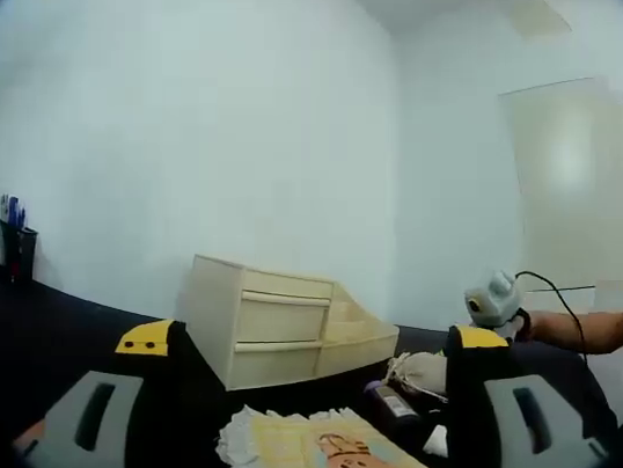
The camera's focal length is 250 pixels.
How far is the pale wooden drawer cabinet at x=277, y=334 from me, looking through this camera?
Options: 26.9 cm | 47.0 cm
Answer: 26.9 cm
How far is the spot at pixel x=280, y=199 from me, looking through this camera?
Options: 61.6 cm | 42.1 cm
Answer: 61.6 cm
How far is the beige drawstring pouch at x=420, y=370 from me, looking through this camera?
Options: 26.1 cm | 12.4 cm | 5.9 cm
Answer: 26.1 cm
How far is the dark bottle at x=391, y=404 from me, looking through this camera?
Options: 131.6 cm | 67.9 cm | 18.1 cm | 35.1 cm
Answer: 18.1 cm
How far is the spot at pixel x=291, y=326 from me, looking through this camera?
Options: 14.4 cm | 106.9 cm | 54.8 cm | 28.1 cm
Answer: 28.1 cm
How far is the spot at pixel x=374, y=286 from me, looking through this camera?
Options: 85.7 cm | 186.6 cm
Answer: 85.7 cm
